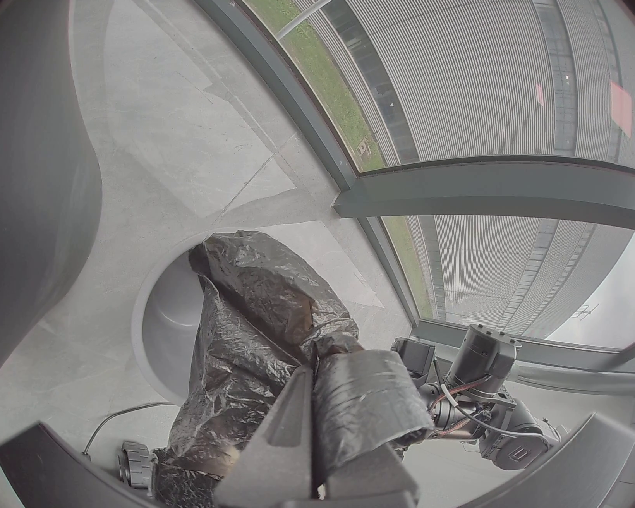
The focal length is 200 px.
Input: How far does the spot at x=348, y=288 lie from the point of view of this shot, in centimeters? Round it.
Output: approximately 82 cm
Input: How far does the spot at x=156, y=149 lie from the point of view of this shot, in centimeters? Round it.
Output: approximately 30 cm
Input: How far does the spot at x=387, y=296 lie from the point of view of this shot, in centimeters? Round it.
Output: approximately 114 cm
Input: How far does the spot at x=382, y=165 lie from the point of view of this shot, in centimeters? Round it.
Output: approximately 66 cm
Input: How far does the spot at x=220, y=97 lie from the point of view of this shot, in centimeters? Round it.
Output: approximately 37 cm
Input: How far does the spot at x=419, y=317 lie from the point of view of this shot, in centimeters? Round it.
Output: approximately 160 cm
